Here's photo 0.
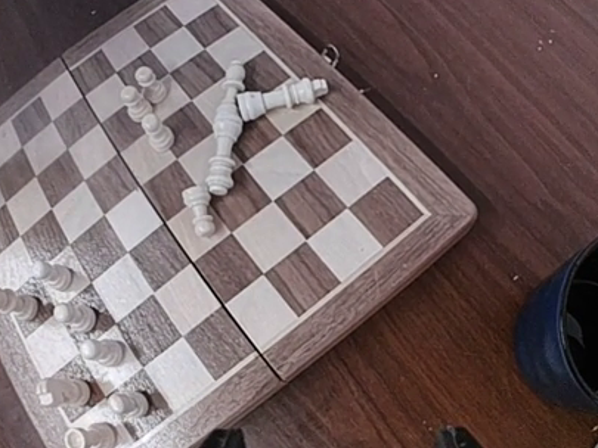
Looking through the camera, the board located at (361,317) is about 25.9 cm away.
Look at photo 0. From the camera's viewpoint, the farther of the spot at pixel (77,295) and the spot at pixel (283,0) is the spot at pixel (283,0).
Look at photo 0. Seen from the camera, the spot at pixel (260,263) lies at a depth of 27.5 cm.
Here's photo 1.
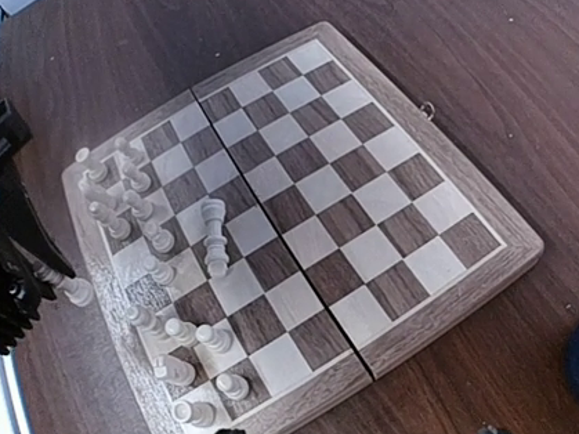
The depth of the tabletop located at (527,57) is 38.4 cm.
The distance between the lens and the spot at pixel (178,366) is 28.2 cm.
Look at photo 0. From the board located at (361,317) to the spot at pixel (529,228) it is 12.2 cm.
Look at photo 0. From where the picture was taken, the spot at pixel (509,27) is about 33.6 cm away.
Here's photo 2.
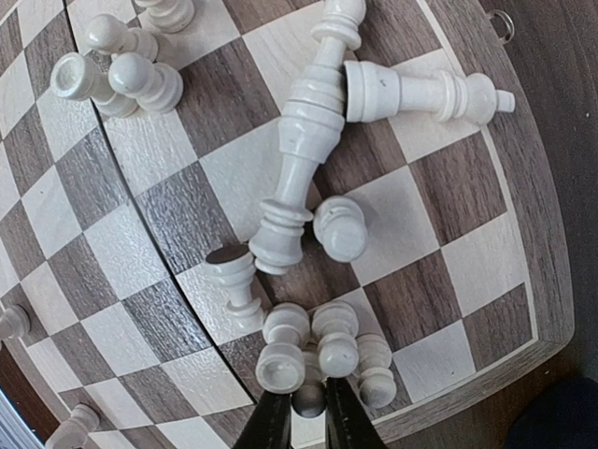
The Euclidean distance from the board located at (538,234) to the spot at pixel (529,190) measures 1.8 cm.
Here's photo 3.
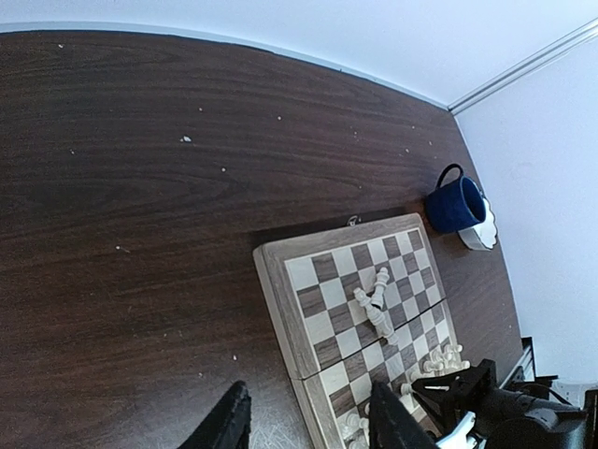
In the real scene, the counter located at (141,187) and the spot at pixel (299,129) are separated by 23.2 cm, point to point.
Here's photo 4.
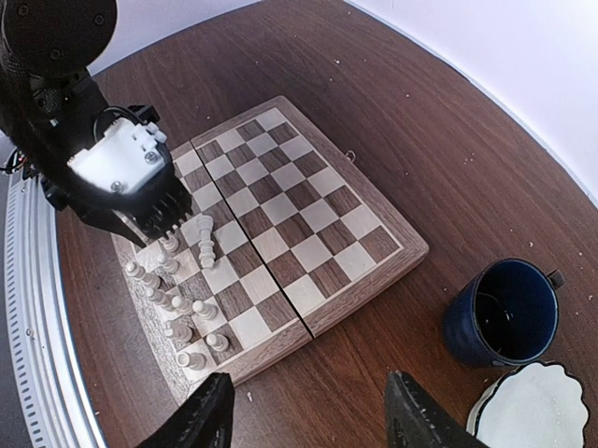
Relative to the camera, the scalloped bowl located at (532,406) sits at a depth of 20.2 cm.
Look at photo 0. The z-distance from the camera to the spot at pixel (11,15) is 40.8 cm.
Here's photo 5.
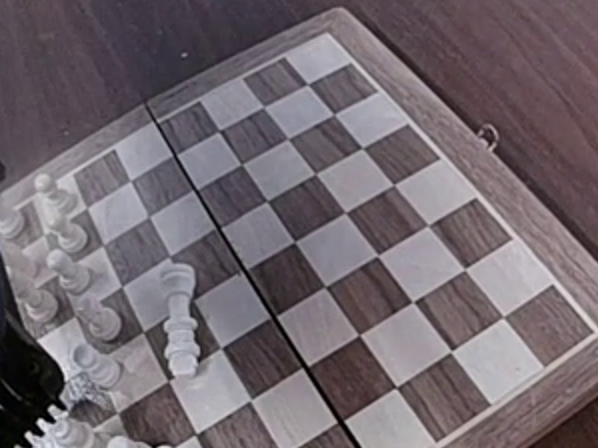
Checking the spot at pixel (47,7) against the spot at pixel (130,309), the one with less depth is the spot at pixel (130,309).
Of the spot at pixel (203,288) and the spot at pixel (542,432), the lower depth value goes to the spot at pixel (542,432).
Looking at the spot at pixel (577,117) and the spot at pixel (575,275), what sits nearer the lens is the spot at pixel (575,275).
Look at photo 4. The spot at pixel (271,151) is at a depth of 37.1 cm.
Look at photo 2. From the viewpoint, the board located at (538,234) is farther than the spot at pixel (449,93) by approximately 2.2 cm.
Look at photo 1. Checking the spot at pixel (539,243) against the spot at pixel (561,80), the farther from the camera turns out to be the spot at pixel (561,80).
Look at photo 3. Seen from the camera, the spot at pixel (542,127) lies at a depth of 63.2 cm.
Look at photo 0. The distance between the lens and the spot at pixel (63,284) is 28.0 cm.
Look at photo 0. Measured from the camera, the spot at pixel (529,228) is 28.8 cm away.
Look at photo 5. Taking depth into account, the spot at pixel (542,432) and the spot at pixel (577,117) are 20.2 cm apart.
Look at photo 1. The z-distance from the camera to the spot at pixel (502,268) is 27.8 cm.
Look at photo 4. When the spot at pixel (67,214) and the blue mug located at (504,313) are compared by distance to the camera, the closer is the blue mug located at (504,313).
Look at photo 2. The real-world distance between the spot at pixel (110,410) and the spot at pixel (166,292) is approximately 8.7 cm.
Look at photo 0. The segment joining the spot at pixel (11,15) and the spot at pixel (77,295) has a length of 31.4 cm.
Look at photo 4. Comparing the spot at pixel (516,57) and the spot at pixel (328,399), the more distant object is the spot at pixel (516,57).
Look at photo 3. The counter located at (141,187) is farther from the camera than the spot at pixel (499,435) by 10.9 cm.
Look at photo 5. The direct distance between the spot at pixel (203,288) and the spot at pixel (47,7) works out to 35.2 cm.
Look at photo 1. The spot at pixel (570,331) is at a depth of 27.1 cm.
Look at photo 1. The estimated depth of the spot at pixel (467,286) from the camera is 27.8 cm.
